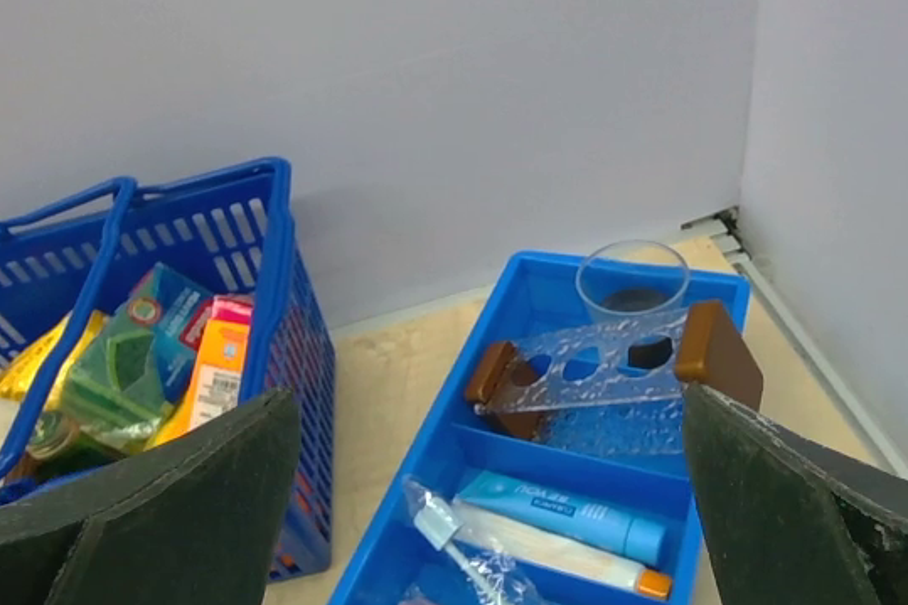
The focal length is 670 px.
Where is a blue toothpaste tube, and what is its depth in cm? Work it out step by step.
Location: (568, 513)
Endpoints: (471, 482), (662, 546)
Apparent span = √((662 - 471)² + (546 - 482)²) = 201 px
Actual span ≈ 14.7 cm
Depth = focal length · actual span / apparent span = 670 · 14.7 / 201 = 49.0 cm
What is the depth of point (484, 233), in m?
0.667
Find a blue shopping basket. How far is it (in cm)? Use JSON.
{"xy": [275, 302], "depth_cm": 40.5}
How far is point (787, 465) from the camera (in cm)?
9.6
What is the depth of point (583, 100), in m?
0.593
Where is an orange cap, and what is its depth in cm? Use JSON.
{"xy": [656, 585], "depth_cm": 40.9}
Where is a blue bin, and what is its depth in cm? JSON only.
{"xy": [389, 506], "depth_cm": 43.0}
